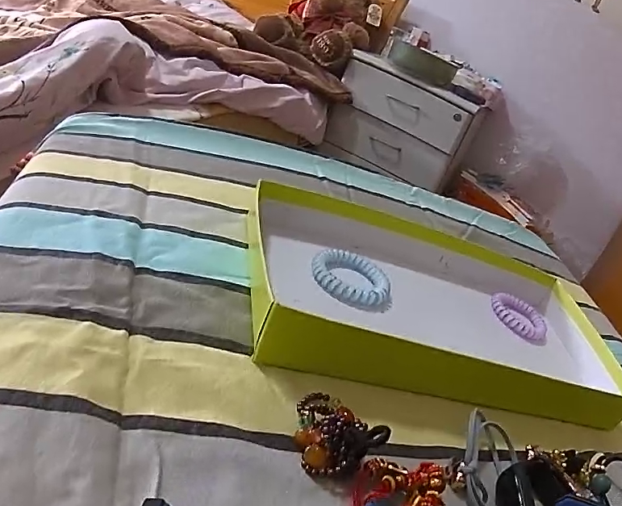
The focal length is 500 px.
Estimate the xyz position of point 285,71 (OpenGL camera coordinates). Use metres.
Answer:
(-0.061, 0.500, -1.290)

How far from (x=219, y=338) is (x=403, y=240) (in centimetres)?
19.4

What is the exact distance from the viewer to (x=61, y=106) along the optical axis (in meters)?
0.664

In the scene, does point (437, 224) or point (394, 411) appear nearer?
point (394, 411)

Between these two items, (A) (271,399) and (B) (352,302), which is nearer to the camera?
(A) (271,399)

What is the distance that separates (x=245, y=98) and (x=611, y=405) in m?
1.007

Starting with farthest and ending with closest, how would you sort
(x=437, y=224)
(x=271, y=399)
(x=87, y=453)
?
(x=437, y=224), (x=271, y=399), (x=87, y=453)

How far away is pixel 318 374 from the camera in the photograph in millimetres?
237

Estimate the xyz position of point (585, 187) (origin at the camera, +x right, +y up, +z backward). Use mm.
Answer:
(1001, 297, -1632)

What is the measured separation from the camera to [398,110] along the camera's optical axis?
139.4cm

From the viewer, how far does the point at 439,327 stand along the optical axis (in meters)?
0.317

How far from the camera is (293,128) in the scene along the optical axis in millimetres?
1311

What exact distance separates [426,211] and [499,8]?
1521 mm

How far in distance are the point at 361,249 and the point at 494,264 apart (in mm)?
122

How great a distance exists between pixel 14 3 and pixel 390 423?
217.2 cm

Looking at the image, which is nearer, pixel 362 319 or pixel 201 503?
pixel 201 503

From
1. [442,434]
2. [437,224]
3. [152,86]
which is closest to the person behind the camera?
[442,434]

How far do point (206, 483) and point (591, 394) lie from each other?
0.248m

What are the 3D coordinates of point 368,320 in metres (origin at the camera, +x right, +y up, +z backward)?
(0.034, -0.040, -0.291)

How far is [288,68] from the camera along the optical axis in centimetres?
131.4

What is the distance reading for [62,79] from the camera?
633mm

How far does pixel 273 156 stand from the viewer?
0.484 metres

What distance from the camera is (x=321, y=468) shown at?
7.13 inches
